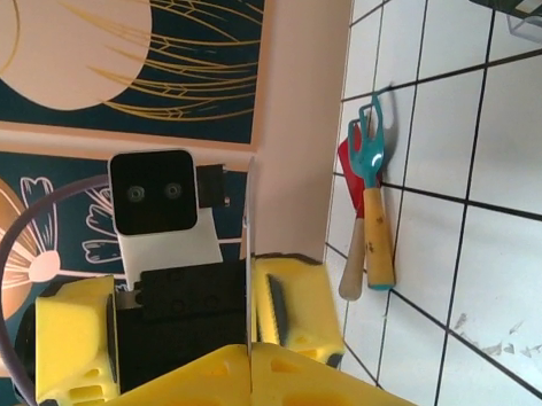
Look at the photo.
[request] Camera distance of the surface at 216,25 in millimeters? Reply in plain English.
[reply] It's 657 millimeters away.
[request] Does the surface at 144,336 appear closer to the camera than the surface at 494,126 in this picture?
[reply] yes
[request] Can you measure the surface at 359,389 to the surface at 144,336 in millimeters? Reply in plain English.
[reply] It's about 156 millimeters.
